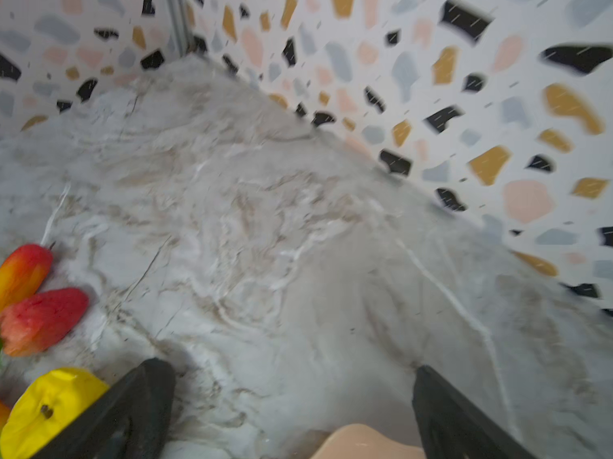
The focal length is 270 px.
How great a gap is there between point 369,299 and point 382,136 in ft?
0.829

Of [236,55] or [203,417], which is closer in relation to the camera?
[203,417]

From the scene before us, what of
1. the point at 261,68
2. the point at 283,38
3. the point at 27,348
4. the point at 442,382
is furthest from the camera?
the point at 261,68

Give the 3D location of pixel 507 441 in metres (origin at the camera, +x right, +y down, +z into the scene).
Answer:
(0.045, 0.046, 0.068)

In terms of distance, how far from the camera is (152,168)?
1.302 feet

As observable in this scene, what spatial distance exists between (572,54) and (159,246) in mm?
479

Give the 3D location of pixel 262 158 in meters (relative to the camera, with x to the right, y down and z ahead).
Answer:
(-0.073, -0.108, 0.437)

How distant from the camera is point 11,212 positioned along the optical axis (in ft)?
1.078

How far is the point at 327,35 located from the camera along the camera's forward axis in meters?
0.407

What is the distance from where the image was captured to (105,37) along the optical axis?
481 mm

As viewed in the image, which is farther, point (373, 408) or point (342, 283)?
point (342, 283)

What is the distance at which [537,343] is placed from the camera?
34.7cm

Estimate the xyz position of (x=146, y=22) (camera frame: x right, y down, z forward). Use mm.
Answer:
(-331, -400, 525)

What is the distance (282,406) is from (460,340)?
21.4 cm

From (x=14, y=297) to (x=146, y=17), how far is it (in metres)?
0.538

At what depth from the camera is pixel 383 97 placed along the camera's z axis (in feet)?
1.359

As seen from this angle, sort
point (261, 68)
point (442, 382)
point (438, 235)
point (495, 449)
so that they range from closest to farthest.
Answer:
point (495, 449), point (442, 382), point (438, 235), point (261, 68)

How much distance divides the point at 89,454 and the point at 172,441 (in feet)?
0.772

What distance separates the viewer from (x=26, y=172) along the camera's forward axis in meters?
0.362

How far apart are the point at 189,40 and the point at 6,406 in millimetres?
664

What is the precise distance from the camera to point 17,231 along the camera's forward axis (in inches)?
12.47

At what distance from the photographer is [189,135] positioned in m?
0.443

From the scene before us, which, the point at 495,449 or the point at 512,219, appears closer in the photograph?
the point at 495,449
